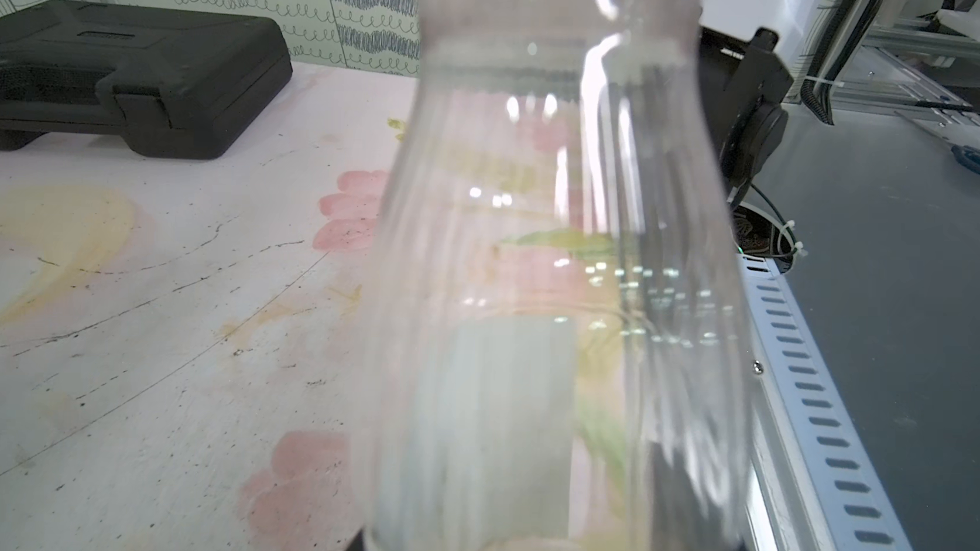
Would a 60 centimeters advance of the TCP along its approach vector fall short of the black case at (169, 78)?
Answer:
Nope
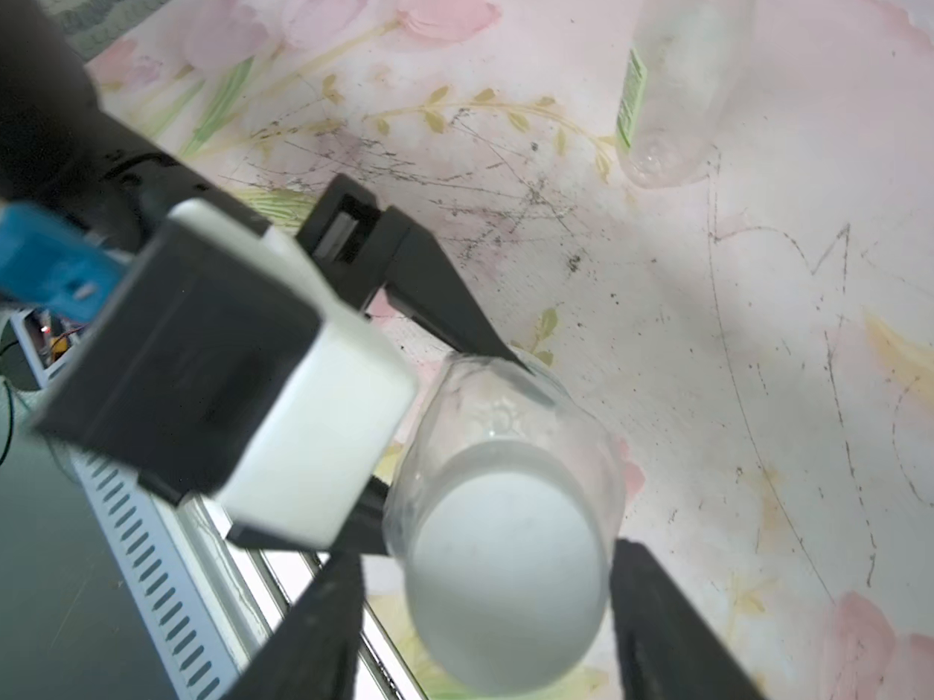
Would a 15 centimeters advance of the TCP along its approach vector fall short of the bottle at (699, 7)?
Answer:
Yep
